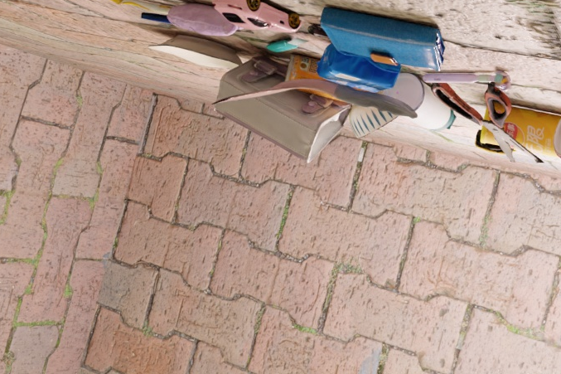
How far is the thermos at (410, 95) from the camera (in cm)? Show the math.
Edges: (396, 80), (448, 128)
Real span across the line of sight ≈ 11.8 cm
Span in the image = √((448 − 396)² + (128 − 80)²) = 71 px
Focal length ≈ 760 px
Depth = focal length × real span ÷ span in the image = 760 × 11.8 ÷ 71 = 126.3 cm
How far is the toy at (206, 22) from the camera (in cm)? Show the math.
Edges: (166, 15), (238, 27)
Real span across the line of sight ≈ 9.6 cm
Span in the image = √((238 − 166)² + (27 − 15)²) = 73 px
Depth = focal length × real span ÷ span in the image = 760 × 9.6 ÷ 73 = 99.9 cm
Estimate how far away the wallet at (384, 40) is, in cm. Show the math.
Edges: (320, 25), (444, 49)
Real span across the line of sight ≈ 14.3 cm
Span in the image = √((444 − 320)² + (49 − 25)²) = 126 px
Depth = focal length × real span ÷ span in the image = 760 × 14.3 ÷ 126 = 86.3 cm
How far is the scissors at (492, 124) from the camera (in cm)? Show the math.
Edges: (431, 83), (543, 162)
Real span across the line of sight ≈ 20.9 cm
Span in the image = √((543 − 431)² + (162 − 83)²) = 137 px
Depth = focal length × real span ÷ span in the image = 760 × 20.9 ÷ 137 = 115.9 cm
